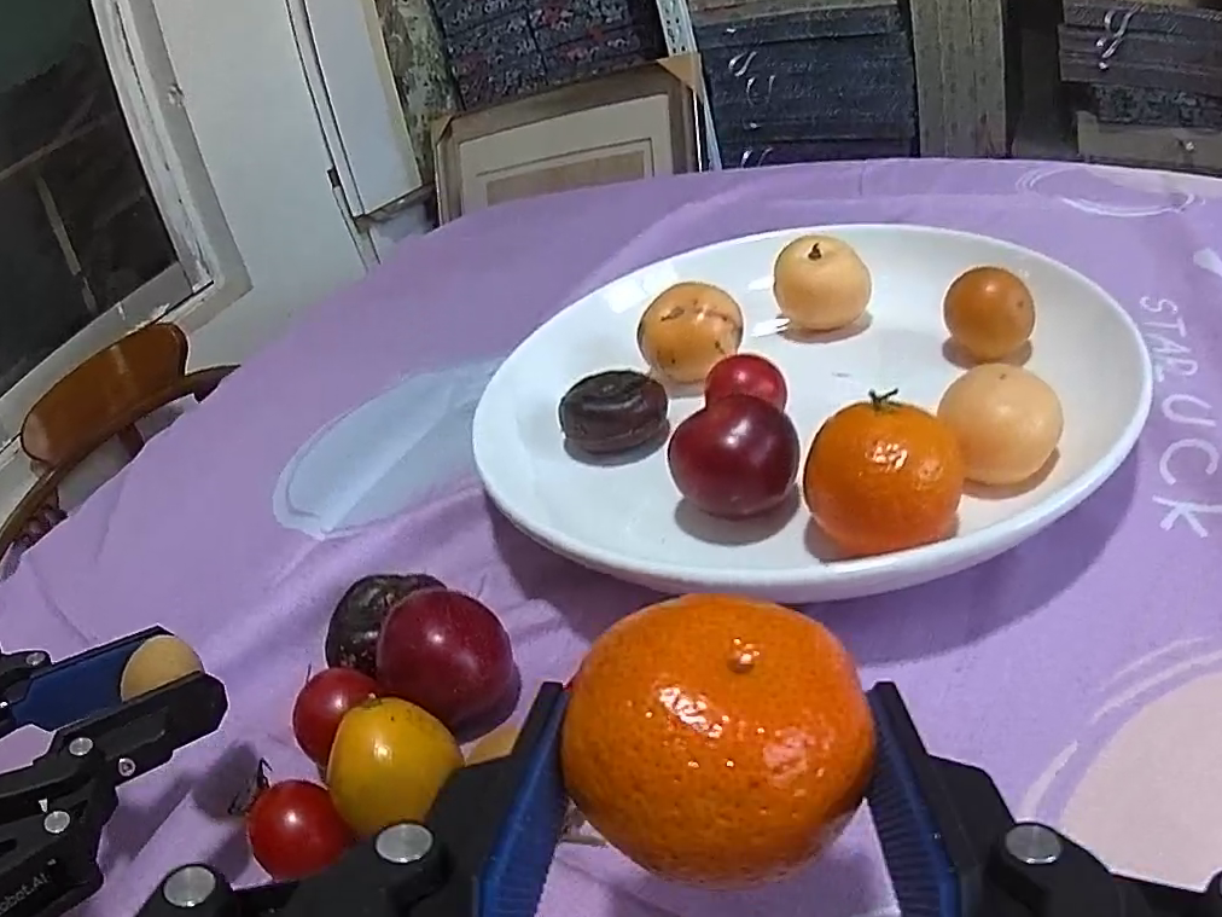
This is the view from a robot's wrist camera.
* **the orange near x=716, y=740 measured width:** 4.6 cm
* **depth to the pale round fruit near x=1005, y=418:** 21.7 cm
